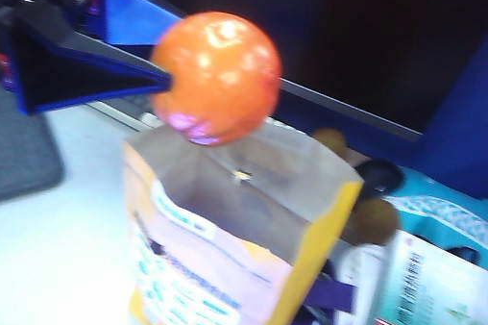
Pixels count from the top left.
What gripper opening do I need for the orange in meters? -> Approx. 0.060 m.
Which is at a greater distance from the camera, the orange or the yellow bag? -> The yellow bag.
